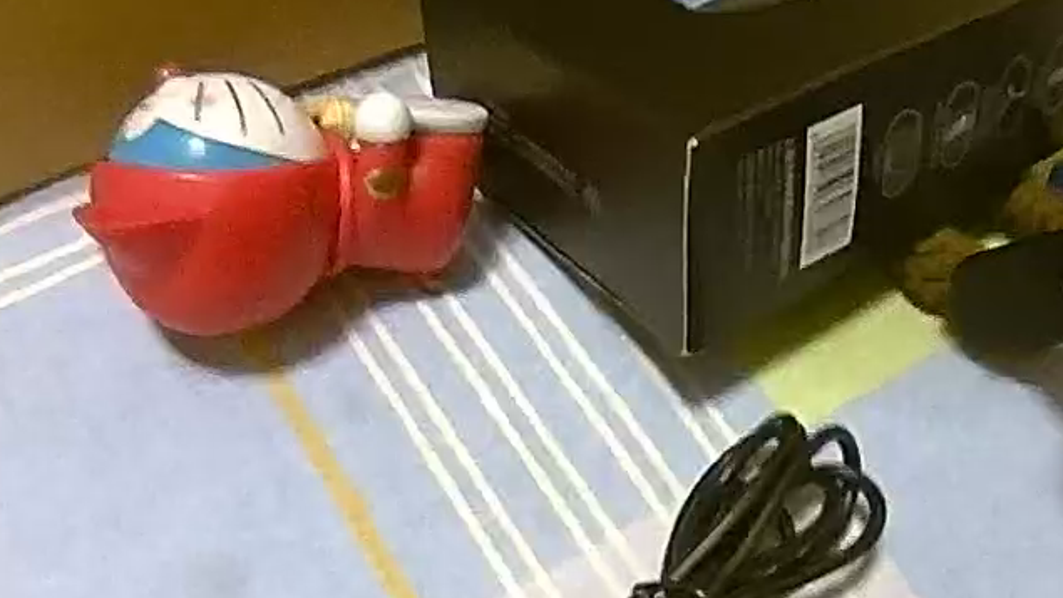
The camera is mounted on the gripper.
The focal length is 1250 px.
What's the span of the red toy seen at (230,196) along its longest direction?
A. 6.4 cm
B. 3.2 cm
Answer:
A.
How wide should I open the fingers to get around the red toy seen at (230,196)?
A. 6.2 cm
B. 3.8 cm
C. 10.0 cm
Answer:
B.
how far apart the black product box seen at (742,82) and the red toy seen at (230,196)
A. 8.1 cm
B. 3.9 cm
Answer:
A.
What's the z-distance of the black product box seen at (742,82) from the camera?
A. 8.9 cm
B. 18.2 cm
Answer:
B.
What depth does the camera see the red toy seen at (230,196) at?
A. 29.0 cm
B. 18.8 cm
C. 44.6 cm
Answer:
B.
